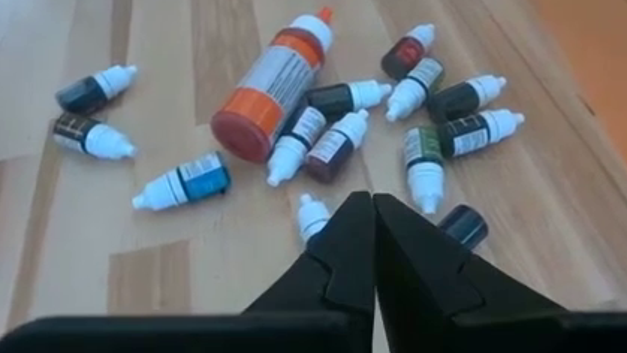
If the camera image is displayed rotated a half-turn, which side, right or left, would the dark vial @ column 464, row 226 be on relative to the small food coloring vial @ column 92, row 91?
left
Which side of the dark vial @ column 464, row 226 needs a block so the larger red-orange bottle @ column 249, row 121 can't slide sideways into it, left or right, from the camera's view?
left
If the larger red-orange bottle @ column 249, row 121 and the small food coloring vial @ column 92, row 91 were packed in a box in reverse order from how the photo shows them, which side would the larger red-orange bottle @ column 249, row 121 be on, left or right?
left
